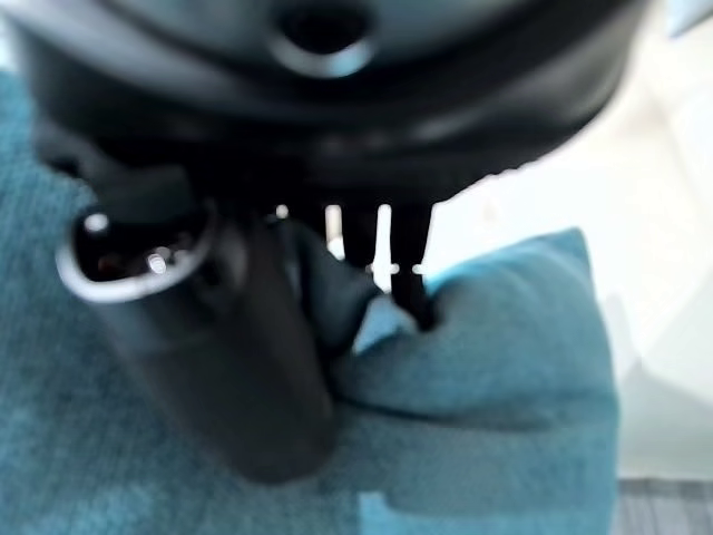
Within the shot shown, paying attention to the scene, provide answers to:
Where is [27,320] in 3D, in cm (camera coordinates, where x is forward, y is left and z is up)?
(9.2, 9.0, -1.1)

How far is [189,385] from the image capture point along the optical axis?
7.2 centimetres

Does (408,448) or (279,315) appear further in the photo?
(408,448)

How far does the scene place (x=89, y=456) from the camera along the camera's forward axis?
95mm

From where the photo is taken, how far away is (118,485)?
9.5 centimetres

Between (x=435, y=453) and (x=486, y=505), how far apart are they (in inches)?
1.09

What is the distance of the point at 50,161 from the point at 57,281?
0.055 meters

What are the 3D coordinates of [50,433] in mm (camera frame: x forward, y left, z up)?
(93, 85, -43)

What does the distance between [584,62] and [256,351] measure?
75mm

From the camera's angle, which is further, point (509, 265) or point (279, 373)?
point (509, 265)

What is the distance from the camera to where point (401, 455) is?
0.345 feet

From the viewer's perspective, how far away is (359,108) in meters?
0.052

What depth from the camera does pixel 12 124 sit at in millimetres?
85

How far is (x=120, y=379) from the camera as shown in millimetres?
98

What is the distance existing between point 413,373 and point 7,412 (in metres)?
0.112

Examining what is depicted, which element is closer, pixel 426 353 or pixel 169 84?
pixel 169 84

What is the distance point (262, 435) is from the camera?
80 mm

